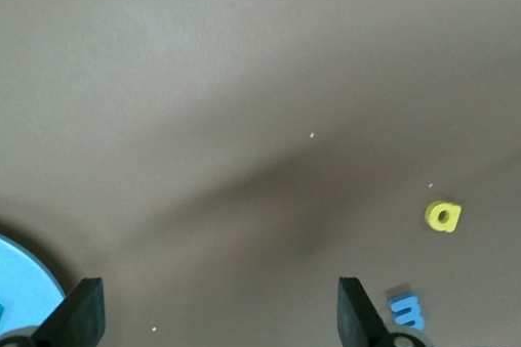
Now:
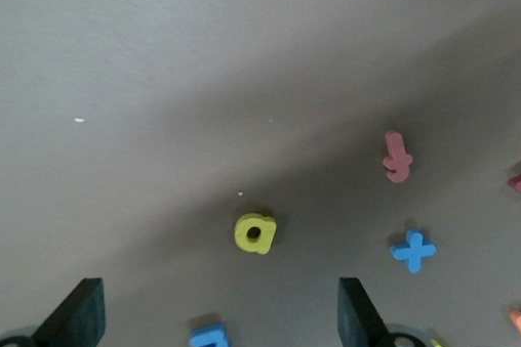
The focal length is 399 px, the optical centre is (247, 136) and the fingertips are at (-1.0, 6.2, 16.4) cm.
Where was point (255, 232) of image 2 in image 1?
[443, 215]
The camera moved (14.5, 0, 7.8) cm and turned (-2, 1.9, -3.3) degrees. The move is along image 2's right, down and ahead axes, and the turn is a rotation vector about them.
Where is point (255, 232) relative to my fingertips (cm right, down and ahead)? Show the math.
Match in image 1: (443, 215)
Lens distortion: small
Corrected for the turn = (443, 215) rotated by (2, -1.9, 3.3) degrees = (421, 210)
Parallax in x = 421 - 255 = 166 px
Pixels from centre = 421 - 247 = 174 px
Depth = (focal length × move right - pixels from centre × move ahead) / parallax = (399 × 14.5 - 174 × 7.8) / 166 = (5785.5 - 1357.2) / 166 = 4428.3 / 166 = 26.7 cm
Right of the camera = (x - centre x) × depth / focal length = (255 - 247) × 26.7 / 399 = 0.5 cm
Down from the camera = (y - centre y) × depth / focal length = (232 - 136) × 26.7 / 399 = 6.4 cm
Offset = (right, down, depth) - fingertips = (0.5, 6.4, 26.7) - (-1.0, 6.2, 16.4) = (1.5, 0.2, 10.3) cm
Between the fingers? no
